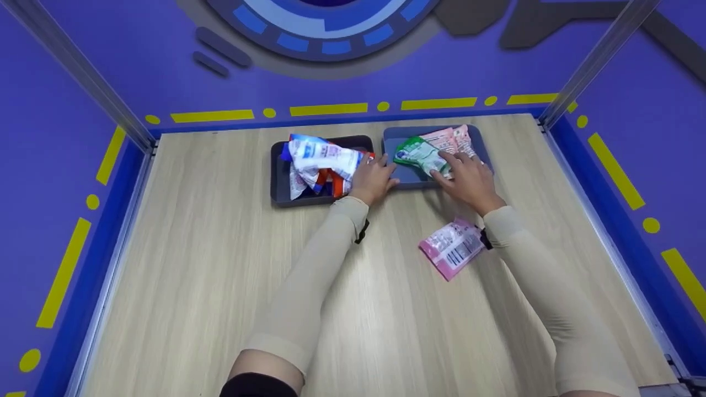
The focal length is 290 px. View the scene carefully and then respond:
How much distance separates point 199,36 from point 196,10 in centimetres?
5.2

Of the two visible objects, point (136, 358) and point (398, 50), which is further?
point (398, 50)

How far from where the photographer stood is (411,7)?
24.00 inches

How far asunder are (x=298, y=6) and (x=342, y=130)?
34.7 cm

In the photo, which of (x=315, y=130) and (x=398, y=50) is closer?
(x=398, y=50)

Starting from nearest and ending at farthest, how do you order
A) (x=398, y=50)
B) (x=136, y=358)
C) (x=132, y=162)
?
(x=136, y=358), (x=398, y=50), (x=132, y=162)

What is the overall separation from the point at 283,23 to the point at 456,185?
19.51 inches

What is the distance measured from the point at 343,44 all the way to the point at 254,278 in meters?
0.562

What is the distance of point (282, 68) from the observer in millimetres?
703

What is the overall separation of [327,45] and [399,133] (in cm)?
30.6

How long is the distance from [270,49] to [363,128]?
0.329 m

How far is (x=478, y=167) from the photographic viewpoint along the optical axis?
2.026 feet

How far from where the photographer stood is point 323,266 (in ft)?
1.524

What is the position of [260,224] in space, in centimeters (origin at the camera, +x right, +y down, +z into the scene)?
(-21.4, 7.5, 70.5)

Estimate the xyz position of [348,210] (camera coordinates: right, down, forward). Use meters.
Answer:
(0.000, 0.032, 0.550)

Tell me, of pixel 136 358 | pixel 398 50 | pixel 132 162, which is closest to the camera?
pixel 136 358

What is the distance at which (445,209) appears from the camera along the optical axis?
0.730 metres

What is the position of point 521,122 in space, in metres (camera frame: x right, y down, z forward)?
(0.517, -0.214, 0.876)

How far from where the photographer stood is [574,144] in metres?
0.838

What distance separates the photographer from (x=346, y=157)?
0.698 metres

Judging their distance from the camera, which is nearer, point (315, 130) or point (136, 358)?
point (136, 358)

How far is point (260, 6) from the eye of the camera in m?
0.581

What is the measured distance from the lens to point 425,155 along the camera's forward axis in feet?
2.516
